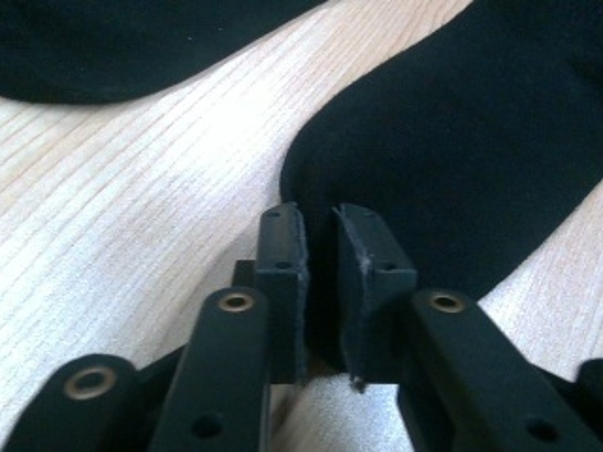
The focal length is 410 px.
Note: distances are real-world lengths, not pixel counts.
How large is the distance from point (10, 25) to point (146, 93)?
49 millimetres

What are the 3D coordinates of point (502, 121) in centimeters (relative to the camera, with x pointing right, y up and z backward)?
(6.3, 3.3, -13.2)

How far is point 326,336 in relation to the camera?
3.54 inches

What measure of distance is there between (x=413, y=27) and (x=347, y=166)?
87 mm

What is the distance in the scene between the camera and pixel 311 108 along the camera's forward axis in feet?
0.442

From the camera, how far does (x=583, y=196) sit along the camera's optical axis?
0.138 meters

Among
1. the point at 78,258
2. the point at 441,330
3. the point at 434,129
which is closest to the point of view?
the point at 441,330

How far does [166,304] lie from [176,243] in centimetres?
1.6

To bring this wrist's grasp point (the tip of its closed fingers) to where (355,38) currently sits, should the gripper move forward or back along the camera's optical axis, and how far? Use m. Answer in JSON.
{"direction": "forward", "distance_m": 0.040}

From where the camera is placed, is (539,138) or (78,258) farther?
(539,138)

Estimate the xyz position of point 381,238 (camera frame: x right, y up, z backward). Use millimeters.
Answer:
(16, -3, -84)

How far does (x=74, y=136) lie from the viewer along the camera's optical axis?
115 millimetres

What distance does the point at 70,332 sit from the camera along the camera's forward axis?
0.093 meters

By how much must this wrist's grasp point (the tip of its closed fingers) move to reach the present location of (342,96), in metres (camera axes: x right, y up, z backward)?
(0.009, 0.047, -0.015)

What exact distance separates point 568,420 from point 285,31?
5.57 inches

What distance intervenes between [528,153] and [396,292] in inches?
3.22

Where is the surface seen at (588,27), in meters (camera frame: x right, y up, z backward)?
(0.113, 0.078, -0.166)

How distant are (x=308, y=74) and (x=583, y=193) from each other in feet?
0.324

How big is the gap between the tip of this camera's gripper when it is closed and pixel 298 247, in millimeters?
33

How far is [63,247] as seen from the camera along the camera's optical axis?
0.331 feet

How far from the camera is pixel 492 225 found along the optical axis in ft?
0.360

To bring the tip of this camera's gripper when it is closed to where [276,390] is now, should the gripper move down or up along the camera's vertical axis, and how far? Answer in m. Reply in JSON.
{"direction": "down", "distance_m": 0.032}

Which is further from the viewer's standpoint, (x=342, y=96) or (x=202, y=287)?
(x=342, y=96)

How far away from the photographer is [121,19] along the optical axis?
129 millimetres

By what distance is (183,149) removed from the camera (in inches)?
4.71

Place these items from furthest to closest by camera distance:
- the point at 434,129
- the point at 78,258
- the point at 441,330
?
1. the point at 434,129
2. the point at 78,258
3. the point at 441,330

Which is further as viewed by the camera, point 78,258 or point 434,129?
point 434,129
